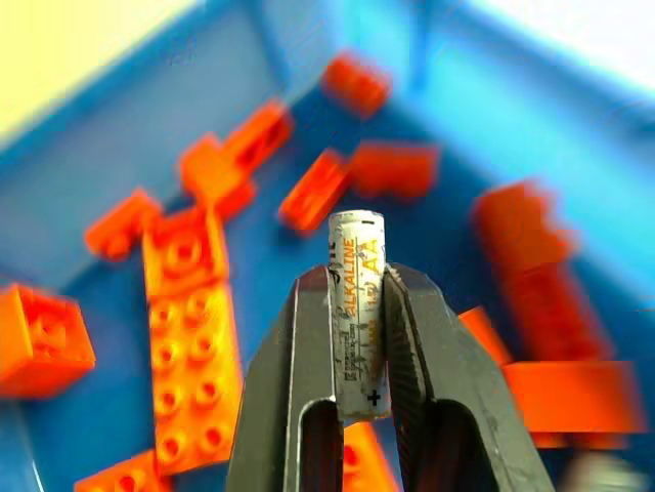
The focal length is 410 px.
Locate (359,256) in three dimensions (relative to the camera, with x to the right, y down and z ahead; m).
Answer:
(0.008, 0.003, 0.091)

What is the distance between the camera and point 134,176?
0.17 metres

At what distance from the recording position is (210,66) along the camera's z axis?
0.544 ft

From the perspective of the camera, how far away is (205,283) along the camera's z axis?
15.5 cm

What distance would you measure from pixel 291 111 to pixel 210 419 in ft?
0.44

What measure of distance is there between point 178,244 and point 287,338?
109mm

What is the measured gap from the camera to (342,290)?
90 millimetres

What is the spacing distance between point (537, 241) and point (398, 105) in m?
0.08

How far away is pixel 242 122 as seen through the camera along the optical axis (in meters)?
0.18

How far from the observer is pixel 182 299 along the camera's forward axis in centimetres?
15.6

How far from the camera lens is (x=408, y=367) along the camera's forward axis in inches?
2.66

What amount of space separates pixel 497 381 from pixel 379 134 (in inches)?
5.18

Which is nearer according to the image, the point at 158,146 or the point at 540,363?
the point at 540,363

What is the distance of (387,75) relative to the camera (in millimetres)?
178

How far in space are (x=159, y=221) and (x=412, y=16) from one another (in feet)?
0.46

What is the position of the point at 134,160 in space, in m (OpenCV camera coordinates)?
(-0.080, -0.036, 0.170)

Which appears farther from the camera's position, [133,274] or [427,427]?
[133,274]

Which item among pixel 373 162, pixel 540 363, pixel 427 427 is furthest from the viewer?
pixel 373 162

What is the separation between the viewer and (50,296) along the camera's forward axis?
177mm

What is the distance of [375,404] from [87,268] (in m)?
0.15

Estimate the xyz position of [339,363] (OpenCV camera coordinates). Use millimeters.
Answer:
(4, 25, 87)

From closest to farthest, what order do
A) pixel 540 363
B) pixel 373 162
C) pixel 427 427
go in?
1. pixel 427 427
2. pixel 540 363
3. pixel 373 162

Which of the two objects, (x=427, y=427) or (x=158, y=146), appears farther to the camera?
(x=158, y=146)
